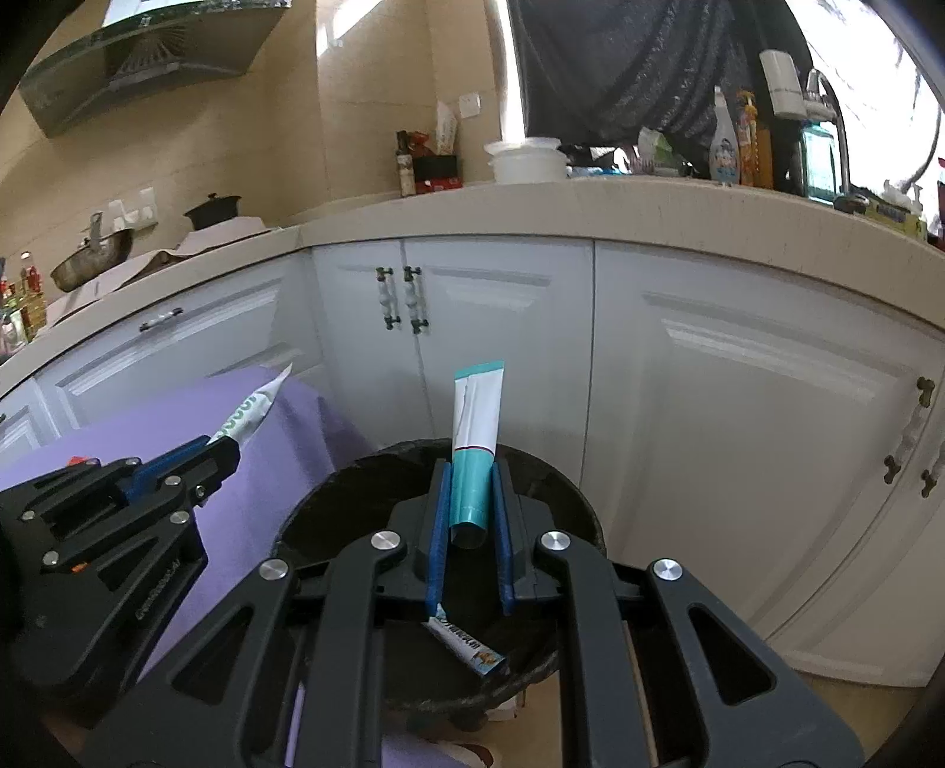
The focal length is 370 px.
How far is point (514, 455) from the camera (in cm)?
34.4
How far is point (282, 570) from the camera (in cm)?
6.3
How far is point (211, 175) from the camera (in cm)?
91.1
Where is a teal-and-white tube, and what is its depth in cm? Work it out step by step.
Position in the image: (476, 456)
Opposite edges: (452, 452), (494, 456)
Size in pixels = √((494 - 452)² + (456 - 452)²) = 42 px
True size ≈ 1.5 cm
Distance from the camera = focal length × true size / size in pixels = 370 × 1.5 / 42 = 13.2 cm
